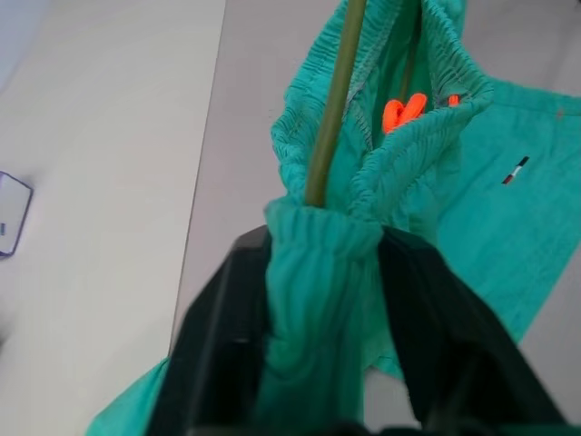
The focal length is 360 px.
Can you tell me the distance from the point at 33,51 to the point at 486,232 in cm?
71.7

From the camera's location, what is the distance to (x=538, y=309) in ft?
0.696

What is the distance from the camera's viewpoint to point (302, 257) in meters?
0.067

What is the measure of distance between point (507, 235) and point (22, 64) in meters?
0.719

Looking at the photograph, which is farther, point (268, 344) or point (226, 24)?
point (226, 24)

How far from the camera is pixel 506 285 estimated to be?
8.73 inches

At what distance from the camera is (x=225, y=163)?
1.138ft

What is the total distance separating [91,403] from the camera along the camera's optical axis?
0.274 m

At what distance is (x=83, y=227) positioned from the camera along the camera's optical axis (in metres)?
0.366

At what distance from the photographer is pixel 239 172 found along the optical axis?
337 millimetres

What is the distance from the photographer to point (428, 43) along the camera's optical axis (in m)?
0.149

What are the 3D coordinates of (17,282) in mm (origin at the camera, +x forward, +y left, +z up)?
(357, 276, -64)

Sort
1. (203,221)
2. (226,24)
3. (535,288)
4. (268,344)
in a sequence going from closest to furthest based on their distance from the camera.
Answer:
(268,344)
(535,288)
(203,221)
(226,24)

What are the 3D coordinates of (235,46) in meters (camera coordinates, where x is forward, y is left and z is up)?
(0.429, 0.066, 0.209)

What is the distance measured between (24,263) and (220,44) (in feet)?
1.094

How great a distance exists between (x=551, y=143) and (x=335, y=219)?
261 mm

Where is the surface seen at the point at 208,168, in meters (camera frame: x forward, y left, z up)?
(0.351, 0.080, 0.050)

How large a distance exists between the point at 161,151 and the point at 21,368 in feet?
0.779

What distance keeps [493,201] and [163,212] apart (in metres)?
0.280

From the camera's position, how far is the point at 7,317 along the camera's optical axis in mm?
340

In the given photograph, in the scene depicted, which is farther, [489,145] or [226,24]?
[226,24]

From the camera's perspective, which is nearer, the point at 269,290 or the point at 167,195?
the point at 269,290

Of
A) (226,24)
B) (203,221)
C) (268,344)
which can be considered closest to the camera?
(268,344)
